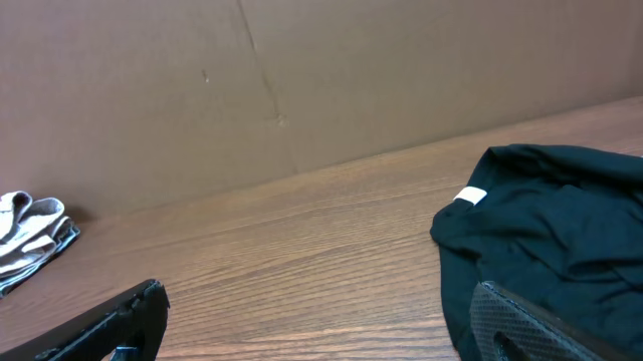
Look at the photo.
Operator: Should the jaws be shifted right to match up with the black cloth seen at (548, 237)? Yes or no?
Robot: yes
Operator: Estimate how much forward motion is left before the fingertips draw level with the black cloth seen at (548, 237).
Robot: approx. 17.1 cm
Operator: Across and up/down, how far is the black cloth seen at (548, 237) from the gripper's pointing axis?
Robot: right: 20.4 cm; down: 9.6 cm
